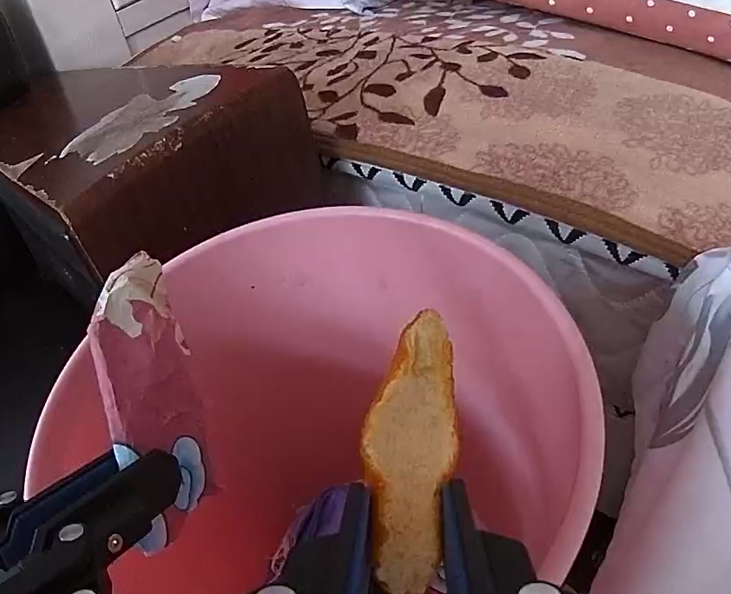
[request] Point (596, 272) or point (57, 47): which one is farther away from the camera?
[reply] point (57, 47)
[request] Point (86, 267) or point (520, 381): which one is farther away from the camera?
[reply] point (86, 267)
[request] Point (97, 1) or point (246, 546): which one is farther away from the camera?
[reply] point (97, 1)
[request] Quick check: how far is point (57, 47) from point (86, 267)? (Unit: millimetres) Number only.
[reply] 590
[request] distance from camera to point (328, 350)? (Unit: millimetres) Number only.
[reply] 302
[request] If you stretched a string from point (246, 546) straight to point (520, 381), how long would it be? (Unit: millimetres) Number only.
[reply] 223
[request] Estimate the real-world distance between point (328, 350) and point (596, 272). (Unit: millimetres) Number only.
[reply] 177
